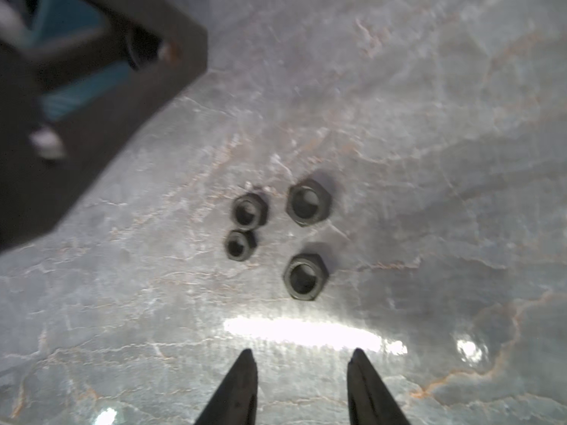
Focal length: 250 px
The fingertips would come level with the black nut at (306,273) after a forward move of 6.2cm.
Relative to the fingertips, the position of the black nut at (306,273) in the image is higher.
